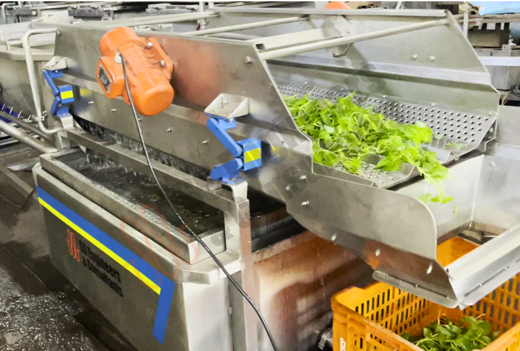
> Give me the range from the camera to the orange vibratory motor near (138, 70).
The orange vibratory motor near (138, 70) sits about 7.3 ft away.
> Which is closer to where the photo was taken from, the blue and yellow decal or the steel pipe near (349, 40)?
I'd say the steel pipe.
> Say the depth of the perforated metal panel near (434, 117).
Its depth is about 8.2 ft.
